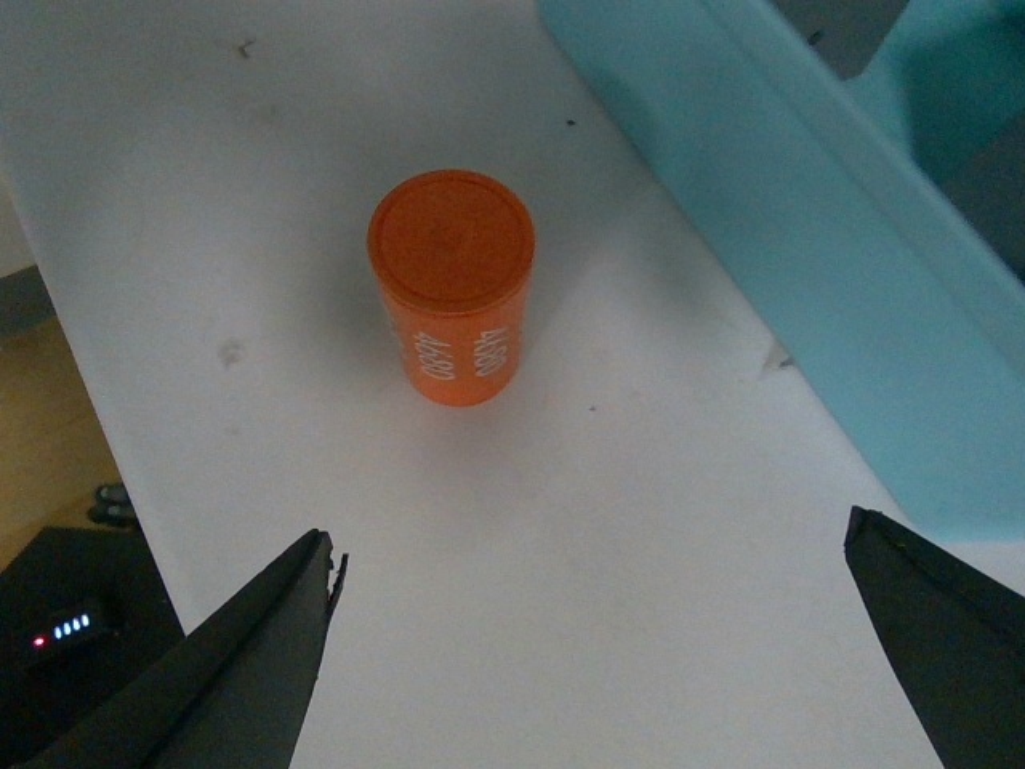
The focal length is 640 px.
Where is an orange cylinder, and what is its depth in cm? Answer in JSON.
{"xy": [450, 239], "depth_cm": 16.8}
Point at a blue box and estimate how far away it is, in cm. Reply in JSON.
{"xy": [788, 161], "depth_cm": 19.3}
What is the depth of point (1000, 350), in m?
0.157
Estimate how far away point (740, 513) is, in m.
0.230
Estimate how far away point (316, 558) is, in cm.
9.4
